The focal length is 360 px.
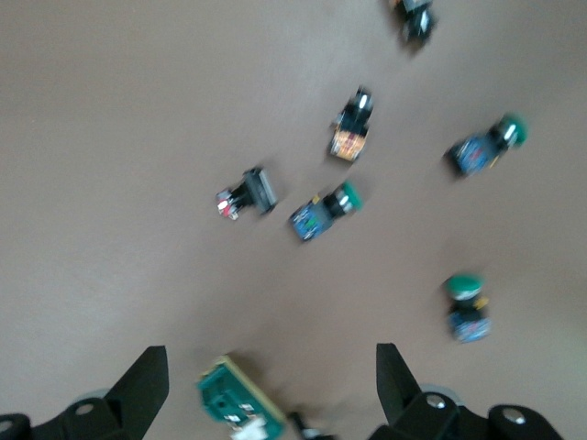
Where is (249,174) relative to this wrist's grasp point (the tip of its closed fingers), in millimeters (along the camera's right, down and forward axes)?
(-40, -110, 221)

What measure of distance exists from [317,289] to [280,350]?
0.310 ft

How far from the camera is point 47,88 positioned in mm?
389

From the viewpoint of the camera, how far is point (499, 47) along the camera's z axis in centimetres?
40.5

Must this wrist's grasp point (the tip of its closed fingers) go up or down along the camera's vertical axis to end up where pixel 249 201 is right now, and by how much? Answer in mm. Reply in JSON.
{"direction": "up", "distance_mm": 82}

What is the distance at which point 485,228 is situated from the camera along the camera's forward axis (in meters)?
0.440

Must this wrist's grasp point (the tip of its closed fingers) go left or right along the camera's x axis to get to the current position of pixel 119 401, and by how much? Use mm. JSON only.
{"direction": "left", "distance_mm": 46}

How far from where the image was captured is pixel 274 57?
394 mm

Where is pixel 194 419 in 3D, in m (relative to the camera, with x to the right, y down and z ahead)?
(-0.132, 0.260, 0.463)

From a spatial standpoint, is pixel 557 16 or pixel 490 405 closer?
pixel 557 16

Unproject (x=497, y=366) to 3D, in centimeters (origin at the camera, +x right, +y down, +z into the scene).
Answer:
(27.2, 19.5, 47.4)

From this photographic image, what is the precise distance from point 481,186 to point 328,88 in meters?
0.219

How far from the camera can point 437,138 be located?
418 millimetres

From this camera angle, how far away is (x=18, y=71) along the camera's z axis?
385mm

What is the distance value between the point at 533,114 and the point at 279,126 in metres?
0.303

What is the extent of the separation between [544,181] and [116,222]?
1.707 feet

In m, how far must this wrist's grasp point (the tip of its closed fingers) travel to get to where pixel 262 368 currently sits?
0.321

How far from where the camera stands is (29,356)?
17.20 inches

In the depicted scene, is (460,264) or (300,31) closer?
(300,31)

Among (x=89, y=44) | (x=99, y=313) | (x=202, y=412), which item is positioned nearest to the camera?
(x=89, y=44)

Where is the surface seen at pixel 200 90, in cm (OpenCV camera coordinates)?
(-10.7, -14.7, 39.6)

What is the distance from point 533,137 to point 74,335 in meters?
0.611

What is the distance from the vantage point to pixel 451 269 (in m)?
0.447

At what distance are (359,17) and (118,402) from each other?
41.9 cm

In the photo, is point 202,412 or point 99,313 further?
point 202,412

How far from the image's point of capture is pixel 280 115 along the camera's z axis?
0.405 metres

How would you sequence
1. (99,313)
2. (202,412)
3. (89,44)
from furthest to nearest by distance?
(202,412)
(99,313)
(89,44)
